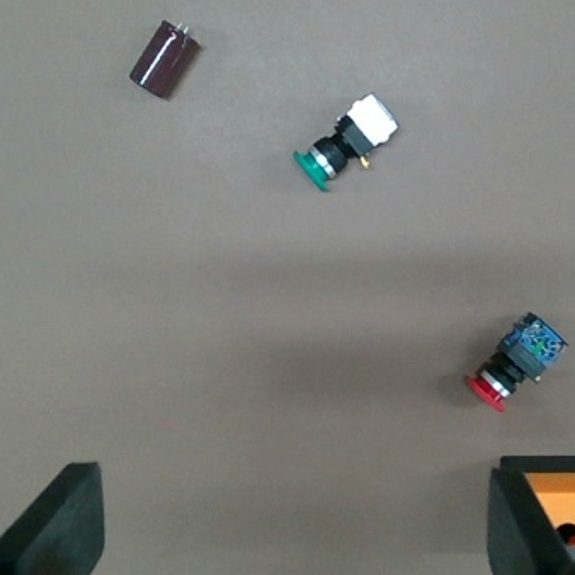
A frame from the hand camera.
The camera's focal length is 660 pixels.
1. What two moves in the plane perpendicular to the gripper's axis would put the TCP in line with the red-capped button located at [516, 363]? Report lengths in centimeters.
Right: 15.0 cm; down: 7.7 cm
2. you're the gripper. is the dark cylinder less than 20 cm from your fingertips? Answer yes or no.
No
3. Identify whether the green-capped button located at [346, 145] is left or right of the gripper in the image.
Right
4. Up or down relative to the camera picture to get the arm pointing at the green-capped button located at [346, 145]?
Up
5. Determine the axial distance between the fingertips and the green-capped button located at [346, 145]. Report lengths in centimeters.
34.8 cm
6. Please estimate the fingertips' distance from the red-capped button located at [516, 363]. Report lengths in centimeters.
38.7 cm
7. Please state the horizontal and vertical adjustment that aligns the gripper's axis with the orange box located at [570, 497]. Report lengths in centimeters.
Right: 18.5 cm; down: 17.1 cm
